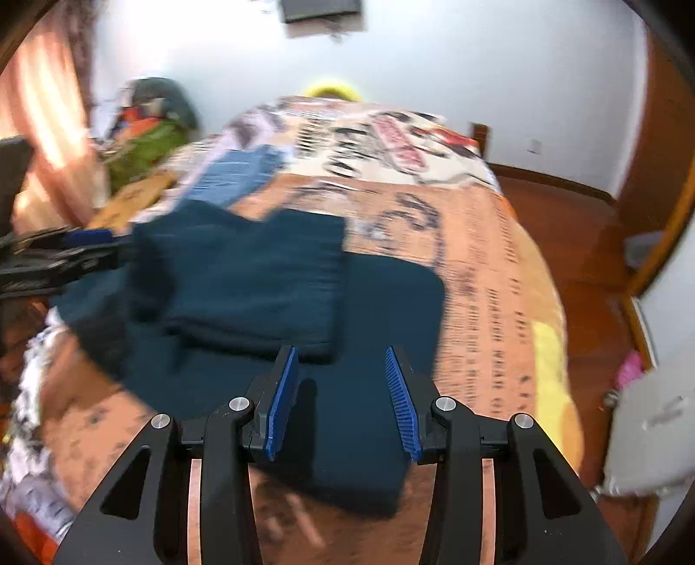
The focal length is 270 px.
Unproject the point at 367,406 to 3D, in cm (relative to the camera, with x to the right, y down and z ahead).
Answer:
(1.6, 6.8, 14.4)

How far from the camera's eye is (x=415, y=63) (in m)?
0.984

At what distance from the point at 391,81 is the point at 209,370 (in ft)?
5.035

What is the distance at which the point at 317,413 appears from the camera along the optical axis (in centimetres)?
14.1

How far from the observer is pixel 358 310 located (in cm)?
18.8

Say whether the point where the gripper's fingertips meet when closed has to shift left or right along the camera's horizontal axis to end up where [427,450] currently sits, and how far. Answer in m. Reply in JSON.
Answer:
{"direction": "right", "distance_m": 0.023}

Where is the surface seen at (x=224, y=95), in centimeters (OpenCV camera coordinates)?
(-70.1, -118.0, 121.7)

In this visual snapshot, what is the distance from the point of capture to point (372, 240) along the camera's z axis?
0.303m

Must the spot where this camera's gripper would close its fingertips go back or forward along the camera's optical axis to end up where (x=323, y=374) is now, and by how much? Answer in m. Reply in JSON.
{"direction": "forward", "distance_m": 0.027}

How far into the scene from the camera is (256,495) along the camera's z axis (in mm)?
109

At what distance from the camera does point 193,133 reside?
1420 mm

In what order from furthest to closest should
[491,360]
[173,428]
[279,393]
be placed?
1. [491,360]
2. [279,393]
3. [173,428]

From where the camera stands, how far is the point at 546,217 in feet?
3.618

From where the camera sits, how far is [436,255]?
0.909 ft

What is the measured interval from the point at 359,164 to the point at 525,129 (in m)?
1.480

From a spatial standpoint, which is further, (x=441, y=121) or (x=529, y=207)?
(x=529, y=207)

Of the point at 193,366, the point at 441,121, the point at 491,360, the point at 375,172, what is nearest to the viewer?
the point at 193,366

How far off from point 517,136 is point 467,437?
178.9cm

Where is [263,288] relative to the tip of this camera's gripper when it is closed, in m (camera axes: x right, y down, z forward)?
(-0.051, -0.037, 0.042)

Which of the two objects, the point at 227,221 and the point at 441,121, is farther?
the point at 441,121

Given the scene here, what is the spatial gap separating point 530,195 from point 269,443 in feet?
5.752

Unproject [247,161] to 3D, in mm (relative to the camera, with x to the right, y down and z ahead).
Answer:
(-196, -271, 506)

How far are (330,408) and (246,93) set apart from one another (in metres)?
1.712

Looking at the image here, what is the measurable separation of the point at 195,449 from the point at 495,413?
19.8cm

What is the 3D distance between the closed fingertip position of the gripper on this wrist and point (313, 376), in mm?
36

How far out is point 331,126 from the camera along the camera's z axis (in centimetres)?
57.7

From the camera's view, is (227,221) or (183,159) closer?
(227,221)
